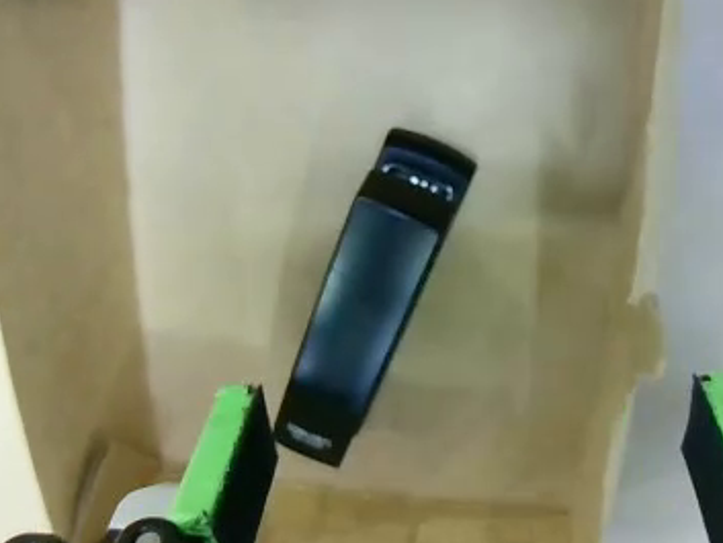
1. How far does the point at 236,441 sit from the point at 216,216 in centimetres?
15.8
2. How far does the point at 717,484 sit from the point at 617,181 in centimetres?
14.2
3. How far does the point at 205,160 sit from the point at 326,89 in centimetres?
5.3
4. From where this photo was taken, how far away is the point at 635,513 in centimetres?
28.3
